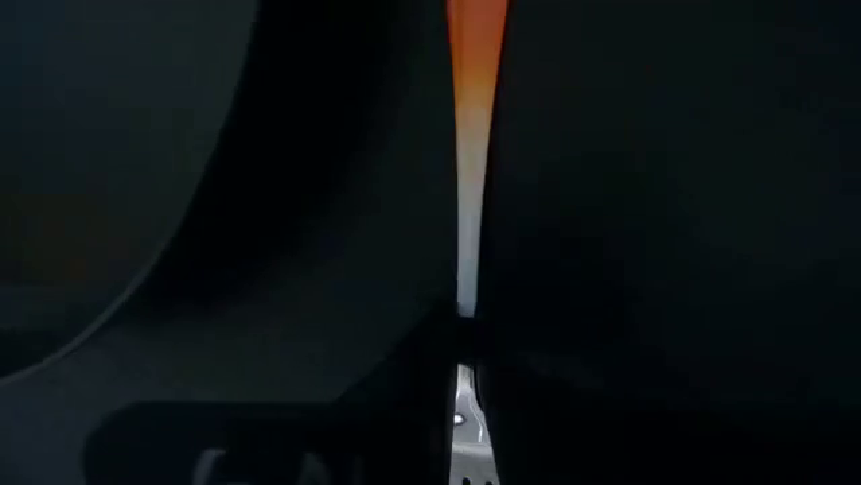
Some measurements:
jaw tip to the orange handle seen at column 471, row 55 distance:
0.066 m
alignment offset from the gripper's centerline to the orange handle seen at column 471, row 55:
left 0.001 m, then up 0.063 m
